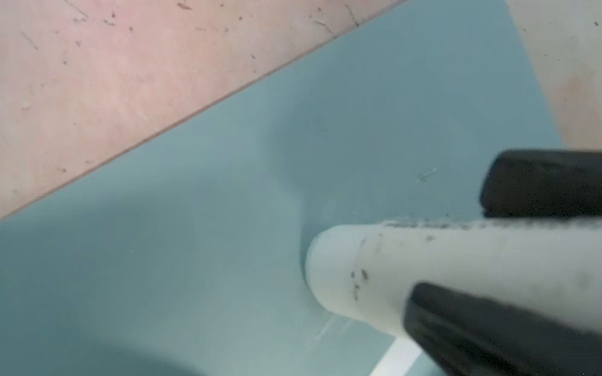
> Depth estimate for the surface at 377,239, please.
9.6 centimetres
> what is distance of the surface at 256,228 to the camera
10.9 centimetres
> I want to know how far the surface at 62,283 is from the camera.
7.9 centimetres
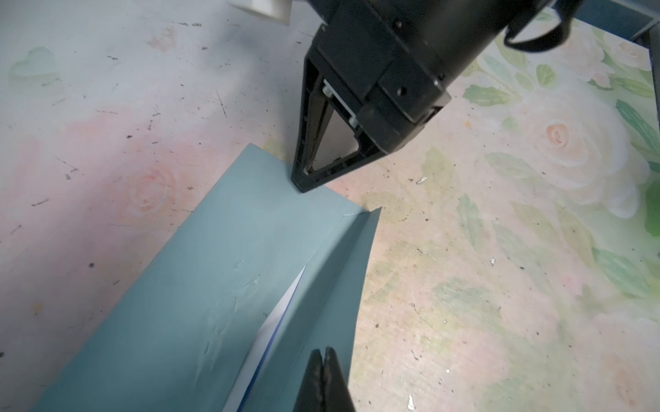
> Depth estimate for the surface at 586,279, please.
18.2 centimetres
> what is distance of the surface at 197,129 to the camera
19.1 centimetres
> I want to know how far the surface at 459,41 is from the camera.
8.9 centimetres
